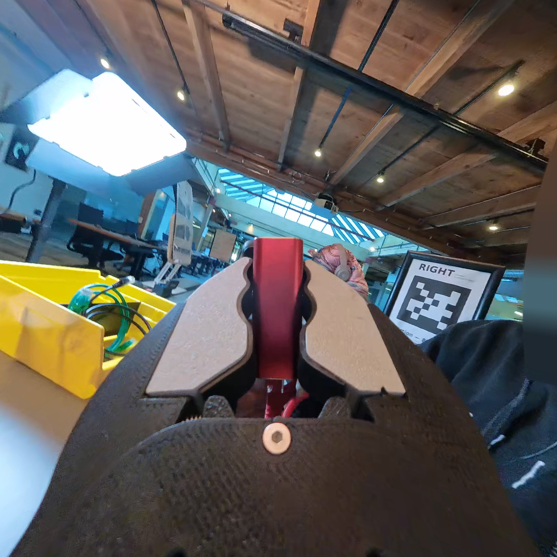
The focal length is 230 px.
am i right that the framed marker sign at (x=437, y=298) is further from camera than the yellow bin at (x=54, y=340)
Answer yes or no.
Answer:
yes
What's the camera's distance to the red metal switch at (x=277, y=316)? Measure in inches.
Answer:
That's 4.2 in.
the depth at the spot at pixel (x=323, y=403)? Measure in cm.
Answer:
Close to 7.3 cm.
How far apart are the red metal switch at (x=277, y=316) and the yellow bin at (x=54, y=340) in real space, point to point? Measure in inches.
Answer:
approx 14.1 in
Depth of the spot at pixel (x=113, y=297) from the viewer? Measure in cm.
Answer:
44.7 cm from the camera.
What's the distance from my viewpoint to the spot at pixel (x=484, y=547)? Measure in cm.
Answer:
About 3.7 cm from the camera.
